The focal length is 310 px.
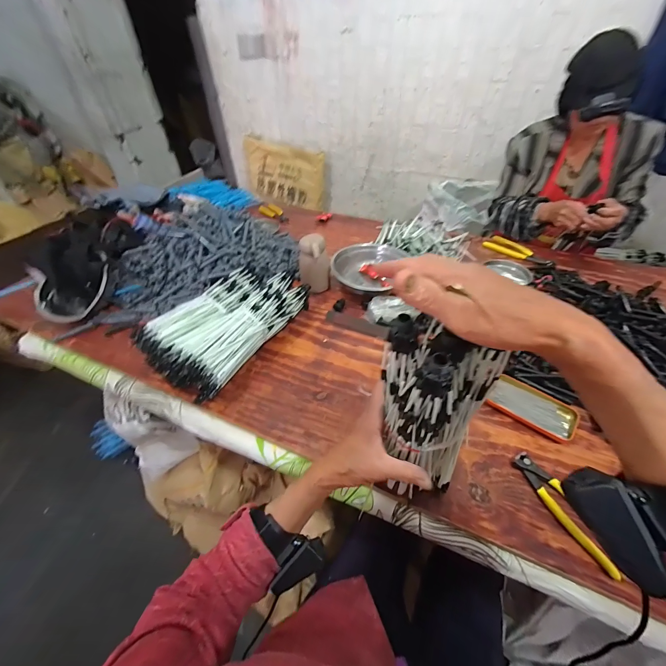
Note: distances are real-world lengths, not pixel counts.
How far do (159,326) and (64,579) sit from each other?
53.94 inches

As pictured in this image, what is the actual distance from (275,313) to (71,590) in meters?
1.540

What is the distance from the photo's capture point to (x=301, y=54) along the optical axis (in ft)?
5.739

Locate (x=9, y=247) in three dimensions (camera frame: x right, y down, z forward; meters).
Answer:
(-1.017, -0.267, 0.970)

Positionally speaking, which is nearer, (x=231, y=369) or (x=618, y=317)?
(x=231, y=369)

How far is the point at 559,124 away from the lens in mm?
1077

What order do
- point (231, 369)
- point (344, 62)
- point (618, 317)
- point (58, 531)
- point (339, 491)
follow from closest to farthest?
point (339, 491)
point (231, 369)
point (618, 317)
point (58, 531)
point (344, 62)

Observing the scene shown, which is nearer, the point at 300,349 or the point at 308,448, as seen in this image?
the point at 308,448

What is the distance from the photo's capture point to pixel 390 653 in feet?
1.441

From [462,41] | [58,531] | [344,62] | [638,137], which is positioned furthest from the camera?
[344,62]

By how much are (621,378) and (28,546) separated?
1.899 meters

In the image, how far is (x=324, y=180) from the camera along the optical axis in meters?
2.121

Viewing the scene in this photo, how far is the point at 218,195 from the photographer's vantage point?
53.78 inches

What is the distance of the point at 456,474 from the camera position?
1.632 feet

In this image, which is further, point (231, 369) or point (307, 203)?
point (307, 203)

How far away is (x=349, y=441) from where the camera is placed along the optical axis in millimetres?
375

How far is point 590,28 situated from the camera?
1233 millimetres

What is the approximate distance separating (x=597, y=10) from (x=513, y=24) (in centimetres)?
30.0

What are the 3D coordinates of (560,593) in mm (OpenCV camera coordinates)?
(300, 345, 406)

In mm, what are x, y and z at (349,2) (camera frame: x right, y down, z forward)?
(80, -1640, 1531)

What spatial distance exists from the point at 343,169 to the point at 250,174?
2.255 ft

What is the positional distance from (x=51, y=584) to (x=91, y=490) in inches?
13.08

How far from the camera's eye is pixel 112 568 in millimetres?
1322
